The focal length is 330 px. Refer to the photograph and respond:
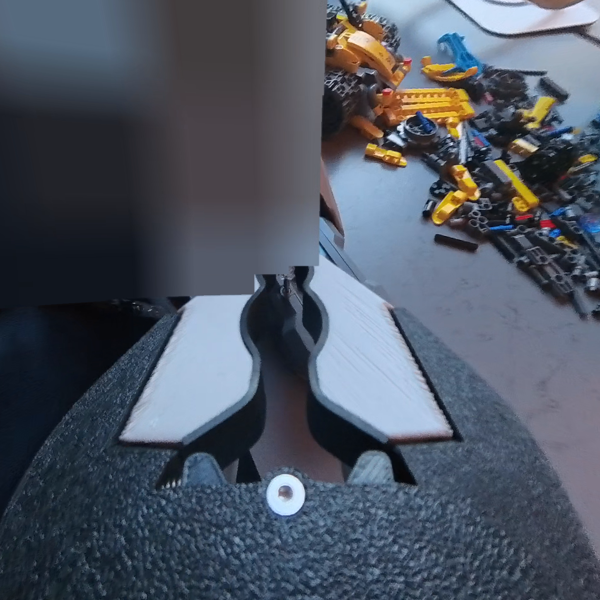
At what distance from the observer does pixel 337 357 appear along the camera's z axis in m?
0.08

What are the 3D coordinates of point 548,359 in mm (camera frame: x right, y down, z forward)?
(153, 35, 213)

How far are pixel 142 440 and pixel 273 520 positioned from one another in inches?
1.16

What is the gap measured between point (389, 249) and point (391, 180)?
0.250ft

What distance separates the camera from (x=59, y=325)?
0.603 ft

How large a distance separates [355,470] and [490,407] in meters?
0.03

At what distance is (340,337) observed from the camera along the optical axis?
89 millimetres

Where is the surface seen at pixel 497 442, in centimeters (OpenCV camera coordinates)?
(3.7, 2.7, 6.6)

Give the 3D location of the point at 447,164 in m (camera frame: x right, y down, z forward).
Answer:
(0.124, -0.116, 0.278)

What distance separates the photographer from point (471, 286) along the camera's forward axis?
0.24 metres

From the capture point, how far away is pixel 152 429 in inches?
2.58

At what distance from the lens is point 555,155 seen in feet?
0.87

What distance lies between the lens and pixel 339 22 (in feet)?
0.99

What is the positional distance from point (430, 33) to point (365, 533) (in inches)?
21.94

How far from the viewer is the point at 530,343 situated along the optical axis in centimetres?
21.8

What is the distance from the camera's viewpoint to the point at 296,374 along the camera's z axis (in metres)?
0.20

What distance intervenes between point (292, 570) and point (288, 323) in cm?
13.4
